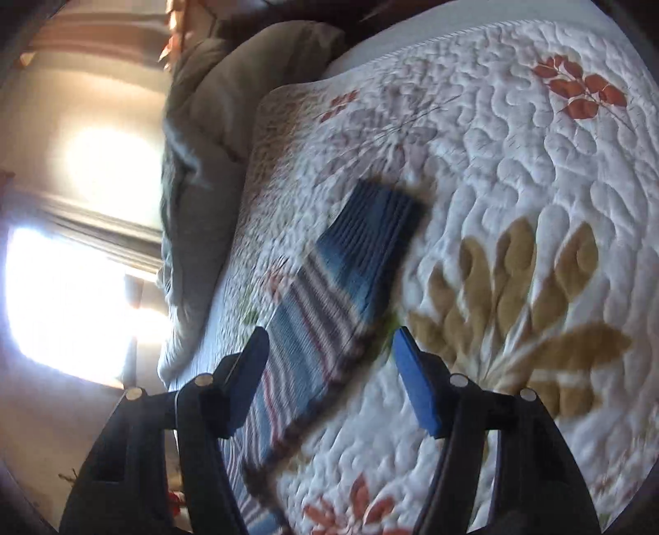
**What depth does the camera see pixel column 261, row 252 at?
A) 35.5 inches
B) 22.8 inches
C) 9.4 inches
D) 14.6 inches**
D) 14.6 inches

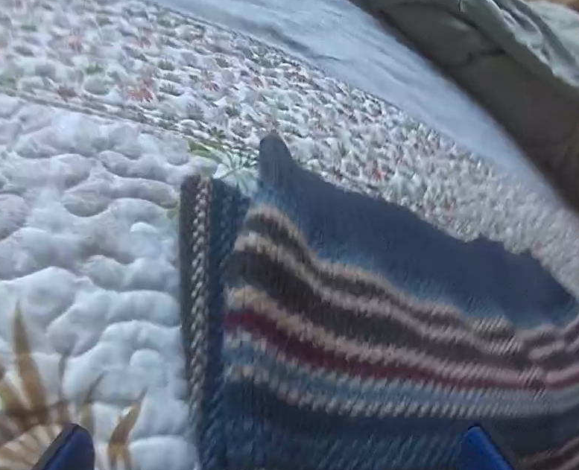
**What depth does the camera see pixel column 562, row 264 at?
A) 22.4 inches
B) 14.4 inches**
A) 22.4 inches

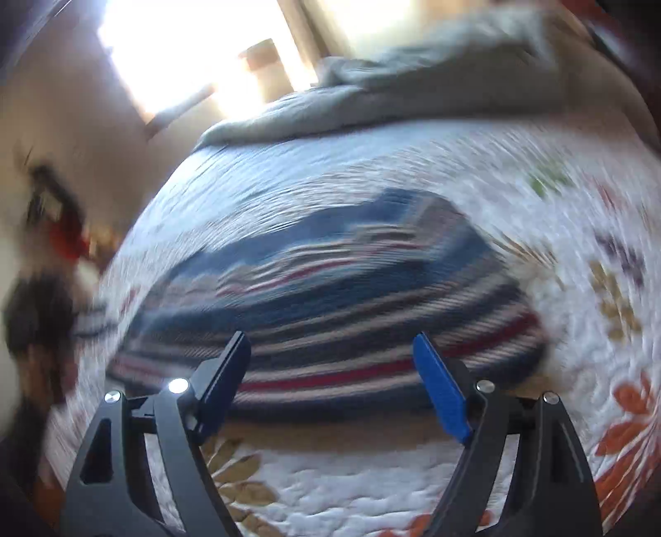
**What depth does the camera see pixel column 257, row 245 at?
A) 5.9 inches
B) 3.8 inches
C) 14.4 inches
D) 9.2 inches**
C) 14.4 inches

